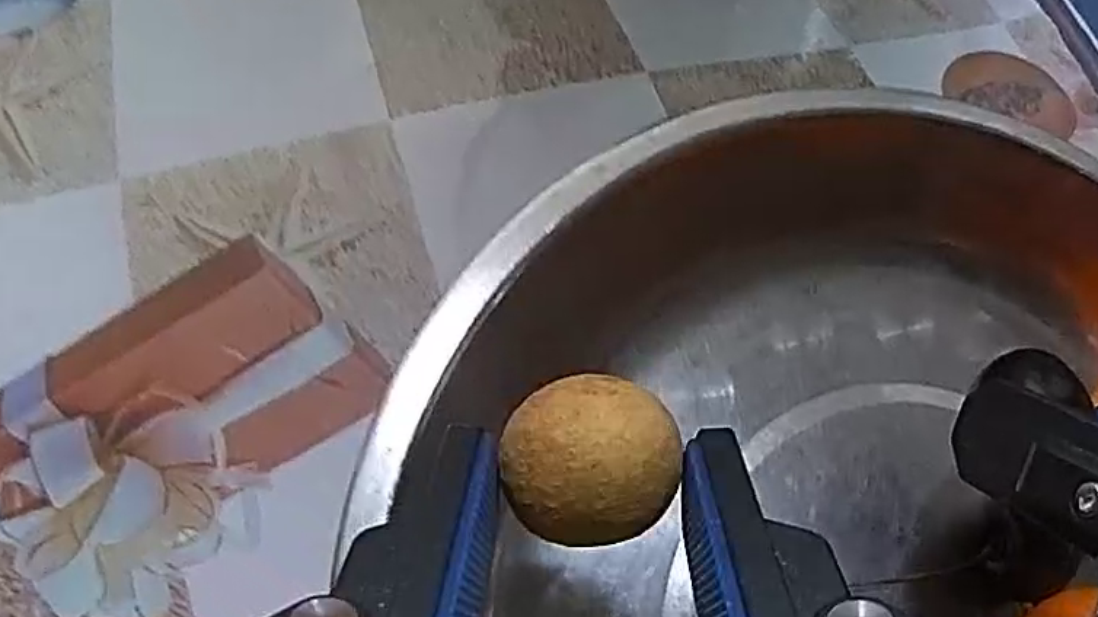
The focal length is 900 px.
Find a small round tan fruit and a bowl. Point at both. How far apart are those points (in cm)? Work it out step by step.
Small round tan fruit: pixel (591, 454), depth ~ 11.2 cm
Bowl: pixel (810, 271), depth ~ 20.3 cm
Difference in the image plane ~ 5.5 cm
Depth difference = 20.3 - 11.2 = 9.1 cm
Total distance = sqrt(difference in the image plane**2 + depth difference**2) = sqrt(5.5**2 + 9.1**2) = 10.6 cm
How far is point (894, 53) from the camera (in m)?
0.25
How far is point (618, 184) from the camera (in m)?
0.17
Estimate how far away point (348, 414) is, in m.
0.17
